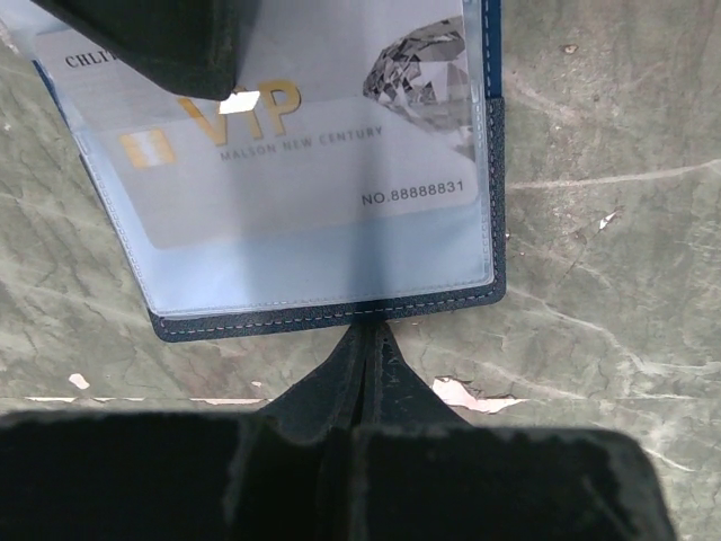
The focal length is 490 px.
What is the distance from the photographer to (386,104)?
0.11 metres

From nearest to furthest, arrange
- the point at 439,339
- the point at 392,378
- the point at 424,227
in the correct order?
the point at 392,378, the point at 424,227, the point at 439,339

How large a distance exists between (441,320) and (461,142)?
5.8cm

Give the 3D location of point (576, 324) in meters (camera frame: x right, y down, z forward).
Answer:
(0.067, 0.017, 0.146)

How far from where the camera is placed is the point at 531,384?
6.32 inches

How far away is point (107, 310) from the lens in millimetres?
154

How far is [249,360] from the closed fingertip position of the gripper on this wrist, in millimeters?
43

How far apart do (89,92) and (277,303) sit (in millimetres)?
66

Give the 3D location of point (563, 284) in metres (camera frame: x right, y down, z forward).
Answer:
(0.060, 0.004, 0.139)

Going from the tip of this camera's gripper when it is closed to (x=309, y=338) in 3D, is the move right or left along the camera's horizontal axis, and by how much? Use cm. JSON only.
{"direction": "left", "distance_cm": 2.0}

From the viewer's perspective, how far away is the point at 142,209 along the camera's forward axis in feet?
0.41

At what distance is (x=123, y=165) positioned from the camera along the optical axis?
4.67 inches

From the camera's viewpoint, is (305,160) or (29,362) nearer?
(305,160)

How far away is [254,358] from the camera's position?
16.1 centimetres

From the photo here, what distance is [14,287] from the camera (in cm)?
15.2

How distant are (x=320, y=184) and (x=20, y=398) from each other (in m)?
0.14

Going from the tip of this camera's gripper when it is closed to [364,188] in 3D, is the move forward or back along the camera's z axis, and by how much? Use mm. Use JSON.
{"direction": "back", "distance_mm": 31}

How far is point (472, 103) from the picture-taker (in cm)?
10.9

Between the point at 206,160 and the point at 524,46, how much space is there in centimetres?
7.7

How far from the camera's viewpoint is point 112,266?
14.5 cm

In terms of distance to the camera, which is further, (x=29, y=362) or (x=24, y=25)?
(x=29, y=362)

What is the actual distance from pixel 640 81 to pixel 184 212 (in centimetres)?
11.4

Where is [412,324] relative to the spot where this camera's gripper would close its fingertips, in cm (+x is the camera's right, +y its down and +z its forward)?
(1.2, -0.2, 0.1)

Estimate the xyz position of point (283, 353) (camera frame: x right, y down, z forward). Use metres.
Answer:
(-0.025, 0.027, 0.159)

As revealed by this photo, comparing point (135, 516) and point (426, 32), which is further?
point (426, 32)

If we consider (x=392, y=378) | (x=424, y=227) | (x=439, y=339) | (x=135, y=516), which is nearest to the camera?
(x=135, y=516)

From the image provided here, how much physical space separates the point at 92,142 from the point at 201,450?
105 millimetres
